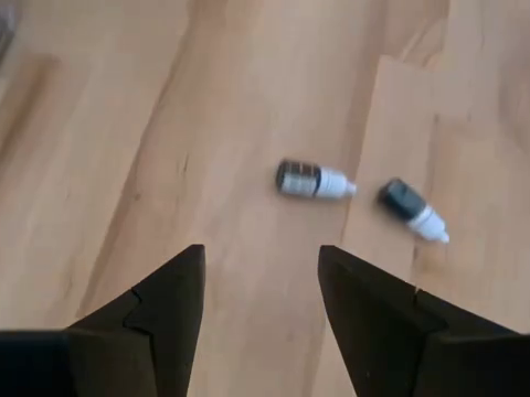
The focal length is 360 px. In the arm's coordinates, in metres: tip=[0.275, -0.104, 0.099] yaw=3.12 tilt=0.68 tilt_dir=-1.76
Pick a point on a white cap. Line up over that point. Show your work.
White cap: pixel (425, 224)
Spot straight below the gripper: (225, 291)
Gap right in the image ≈ 0.122 m
Gap up in the image ≈ 0.040 m
Image right, in the arm's axes = (cos(yaw), sin(yaw)) = (cos(3.12), sin(3.12)) = (-1.000, 0.022)
Image up, in the arm's axes = (-sin(yaw), cos(yaw)) = (-0.022, -1.000)
Move = gap right * image right + gap up * image up = 0.122 * (-1.000, 0.022) + 0.040 * (-0.022, -1.000) = (-0.123, -0.037) m
Target = tip + move = (0.275, -0.104) + (-0.123, -0.037) = (0.152, -0.141) m
Distance to move = sqrt((-0.123)^2 + (-0.037)^2) = 0.128 m
Lined up before the move (within 0.02 m)? 0.128 >= 0.02, so no
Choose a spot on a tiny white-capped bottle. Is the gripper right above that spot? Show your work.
Tiny white-capped bottle: pixel (306, 180)
Spot straight below the gripper: (225, 291)
Gap right in the image ≈ 0.048 m
Gap up in the image ≈ 0.065 m
Image right, in the arm's axes = (cos(yaw), sin(yaw)) = (cos(3.12), sin(3.12)) = (-1.000, 0.022)
Image up, in the arm's axes = (-sin(yaw), cos(yaw)) = (-0.022, -1.000)
Move = gap right * image right + gap up * image up = 0.048 * (-1.000, 0.022) + 0.065 * (-0.022, -1.000) = (-0.049, -0.064) m
Target = tip + move = (0.275, -0.104) + (-0.049, -0.064) = (0.226, -0.168) m
Distance to move = sqrt((-0.049)^2 + (-0.064)^2) = 0.081 m
Lined up (within 0.02 m)? 0.081 >= 0.02, so no
